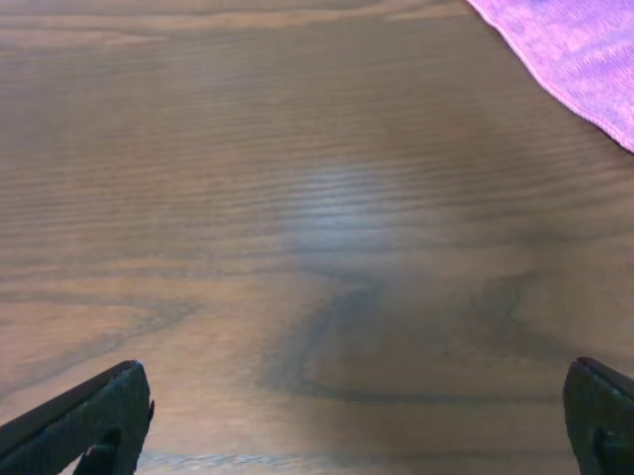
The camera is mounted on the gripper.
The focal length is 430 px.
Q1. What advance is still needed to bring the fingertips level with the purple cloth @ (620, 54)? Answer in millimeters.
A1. Still 198 mm.

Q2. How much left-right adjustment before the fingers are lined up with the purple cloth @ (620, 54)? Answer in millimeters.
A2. It comes to 156 mm to the right.

